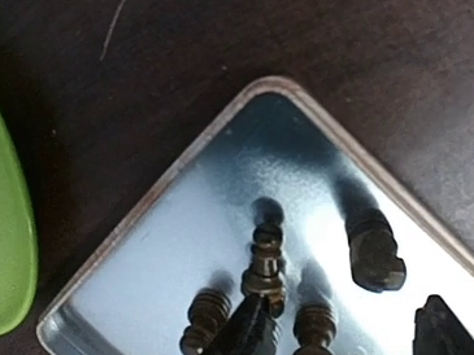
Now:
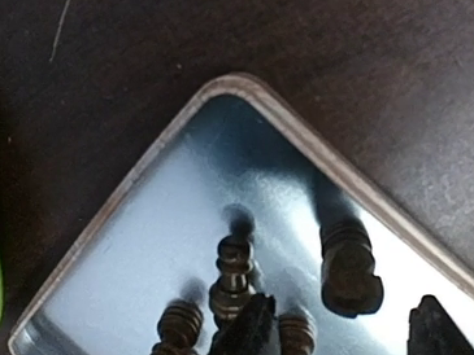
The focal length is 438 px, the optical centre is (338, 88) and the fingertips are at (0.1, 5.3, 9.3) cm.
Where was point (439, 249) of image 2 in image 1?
[454, 240]
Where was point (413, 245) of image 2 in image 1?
[432, 234]
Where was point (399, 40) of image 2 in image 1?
[422, 50]
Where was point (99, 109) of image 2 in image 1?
[145, 105]
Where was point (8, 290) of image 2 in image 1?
[41, 277]
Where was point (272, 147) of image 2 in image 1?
[307, 142]
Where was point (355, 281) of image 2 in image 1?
[382, 262]
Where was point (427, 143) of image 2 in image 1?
[445, 142]
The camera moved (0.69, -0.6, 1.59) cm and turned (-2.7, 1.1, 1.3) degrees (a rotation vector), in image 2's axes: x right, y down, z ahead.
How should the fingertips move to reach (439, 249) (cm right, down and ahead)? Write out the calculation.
Same point in image 1: (454, 240)
Lens distortion: large, but it mostly cancels out here
Without the rotation = (454, 240) rotated by (2.7, -1.1, -1.3) degrees = (447, 214)
Parallax in y = 214 - 249 = -35 px
Pixels from centre = 214 - 88 = 126 px
Depth = (focal length * move down - pixels from centre * move ahead) / parallax = (438 * (-0.6) - 126 * 1.59) / (-35) = (-262.8 - 200.34) / (-35) = -463.14 / (-35) = 13.2 cm
Right of the camera ≈ 3.2 cm
Down from the camera ≈ 5.2 cm
Offset = (right, down, depth) - fingertips = (3.2, 5.2, 13.2) - (0.1, 5.3, 9.3) = (3.1, -0.1, 3.9) cm
Between the fingers? no
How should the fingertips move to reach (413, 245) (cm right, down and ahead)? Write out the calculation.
Same point in image 1: (432, 234)
Lens distortion: large, but it mostly cancels out here
Without the rotation = (432, 234) rotated by (2.7, -1.1, -1.3) degrees = (425, 209)
Parallax in y = 209 - 245 = -36 px
Pixels from centre = 209 - 88 = 121 px
Depth = (focal length * move down - pixels from centre * move ahead) / parallax = (438 * (-0.6) - 121 * 1.59) / (-36) = (-262.8 - 192.39) / (-36) = -455.19 / (-36) = 12.6 cm
Right of the camera ≈ 2.3 cm
Down from the camera ≈ 4.8 cm
Offset = (right, down, depth) - fingertips = (2.3, 4.8, 12.6) - (0.1, 5.3, 9.3) = (2.2, -0.5, 3.3) cm
Between the fingers? no
